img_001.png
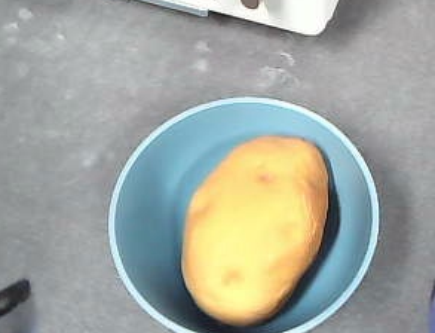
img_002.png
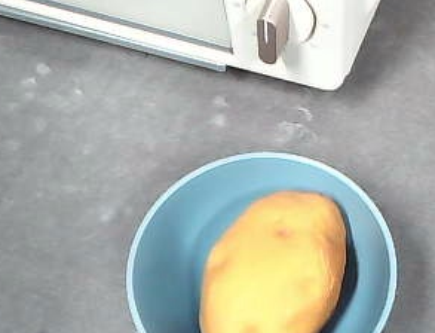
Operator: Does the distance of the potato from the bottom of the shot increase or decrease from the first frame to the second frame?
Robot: decrease
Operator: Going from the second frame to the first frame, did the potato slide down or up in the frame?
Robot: up
